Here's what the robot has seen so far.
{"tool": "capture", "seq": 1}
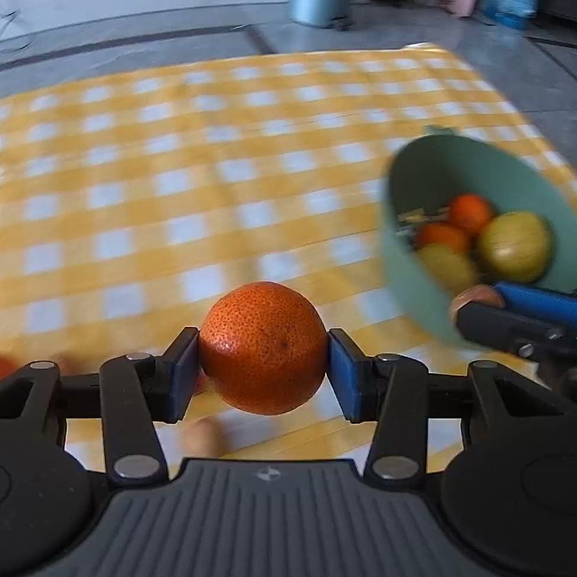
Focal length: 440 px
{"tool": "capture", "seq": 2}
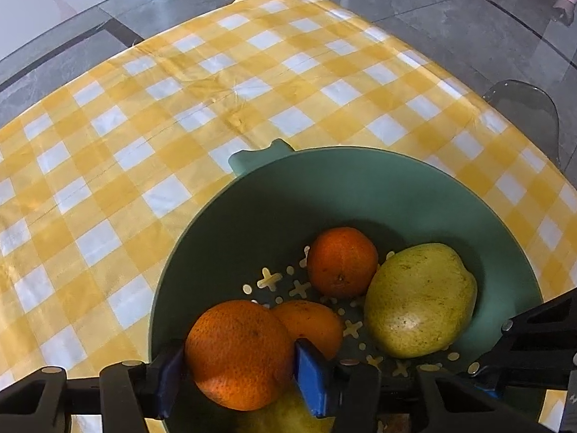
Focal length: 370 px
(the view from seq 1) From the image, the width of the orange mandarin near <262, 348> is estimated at 42 millimetres.
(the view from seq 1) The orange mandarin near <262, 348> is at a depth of 131 millimetres.
